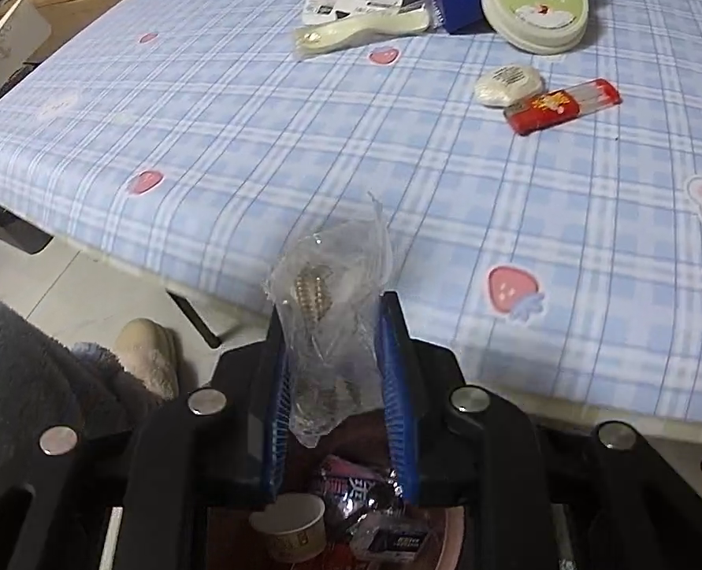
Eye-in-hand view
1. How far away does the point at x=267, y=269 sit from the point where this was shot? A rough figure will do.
10 inches.
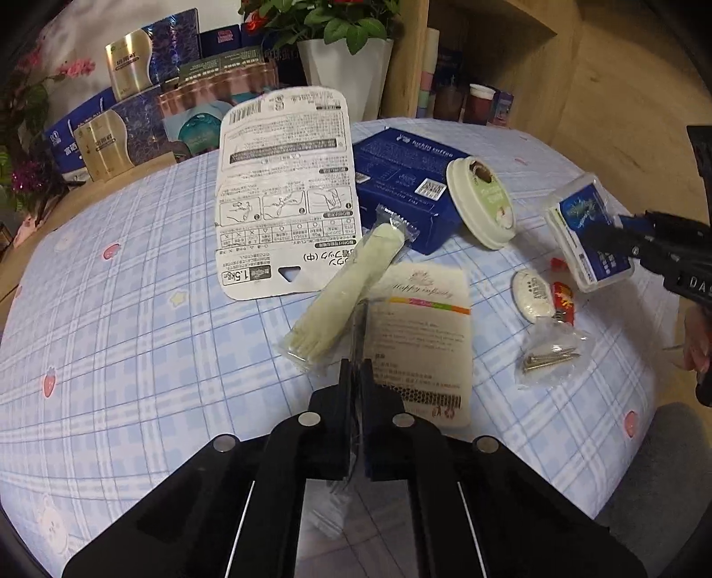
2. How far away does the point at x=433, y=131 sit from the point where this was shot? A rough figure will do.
16 inches.
